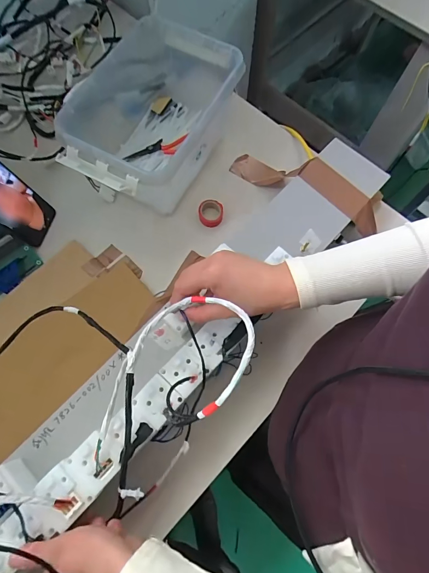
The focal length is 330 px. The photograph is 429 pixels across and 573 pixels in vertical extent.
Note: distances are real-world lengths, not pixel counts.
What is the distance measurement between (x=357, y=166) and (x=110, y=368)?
485mm

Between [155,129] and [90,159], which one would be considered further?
[155,129]

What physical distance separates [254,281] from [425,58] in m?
0.85

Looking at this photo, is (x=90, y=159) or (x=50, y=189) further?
(x=50, y=189)

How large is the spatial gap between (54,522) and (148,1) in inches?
37.90

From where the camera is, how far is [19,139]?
0.67m

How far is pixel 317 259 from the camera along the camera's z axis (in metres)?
0.38

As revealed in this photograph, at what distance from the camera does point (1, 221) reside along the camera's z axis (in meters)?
0.50

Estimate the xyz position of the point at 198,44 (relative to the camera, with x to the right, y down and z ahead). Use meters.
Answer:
(-0.026, -0.398, 0.544)

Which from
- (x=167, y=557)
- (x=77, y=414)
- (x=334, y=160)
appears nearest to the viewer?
(x=167, y=557)

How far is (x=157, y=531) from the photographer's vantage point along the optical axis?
0.43 meters

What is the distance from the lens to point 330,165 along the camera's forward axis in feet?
1.76

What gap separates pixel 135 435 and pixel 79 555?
0.363 feet

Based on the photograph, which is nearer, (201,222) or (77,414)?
(77,414)

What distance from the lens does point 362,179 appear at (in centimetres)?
52.7

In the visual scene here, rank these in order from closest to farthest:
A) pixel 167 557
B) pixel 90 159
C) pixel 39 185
1. pixel 167 557
2. pixel 90 159
3. pixel 39 185

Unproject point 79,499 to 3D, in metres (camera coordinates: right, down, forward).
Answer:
(-0.144, 0.225, 0.351)

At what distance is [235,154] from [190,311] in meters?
0.38

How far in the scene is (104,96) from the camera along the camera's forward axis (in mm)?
560

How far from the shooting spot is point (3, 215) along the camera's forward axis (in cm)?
49.6

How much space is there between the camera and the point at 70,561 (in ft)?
1.00

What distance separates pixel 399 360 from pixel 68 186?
64.0 cm

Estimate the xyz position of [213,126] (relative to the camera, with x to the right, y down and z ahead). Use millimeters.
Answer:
(-2, -267, 552)
